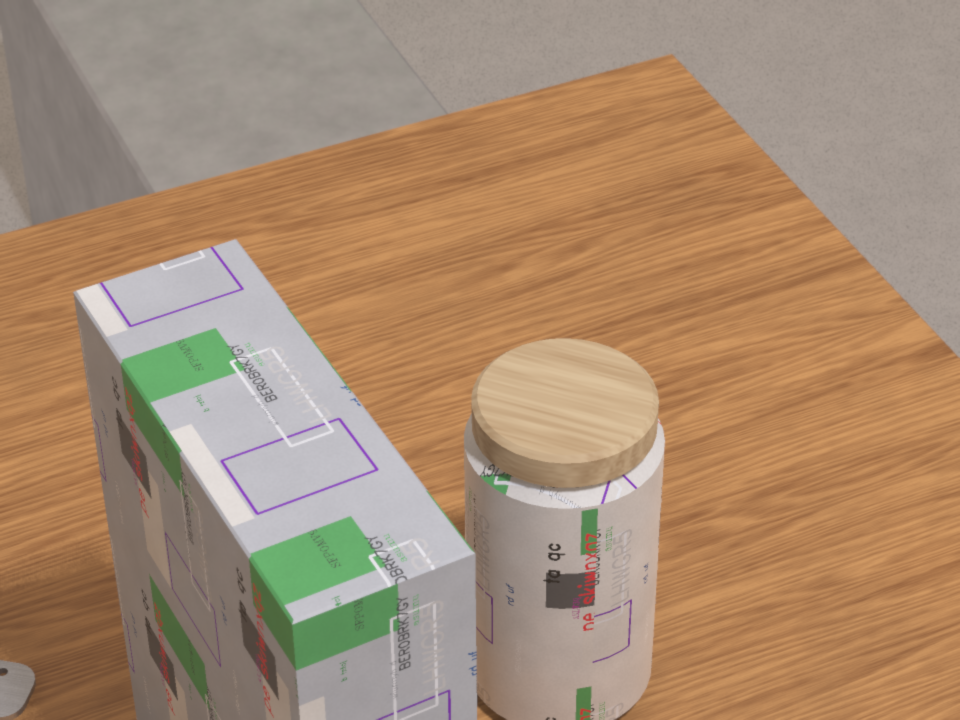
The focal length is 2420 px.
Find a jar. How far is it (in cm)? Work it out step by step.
Pixel: (563, 529)
Edges: (465, 528), (659, 528)
Span in the image = 659 − 465 = 194 px
Physical span ≈ 6.8 cm
Depth = focal length × physical span / span in the image = 2420 × 6.8 / 194 = 84.8 cm
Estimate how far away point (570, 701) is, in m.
0.870
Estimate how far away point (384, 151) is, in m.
1.166
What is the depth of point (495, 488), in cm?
81.4
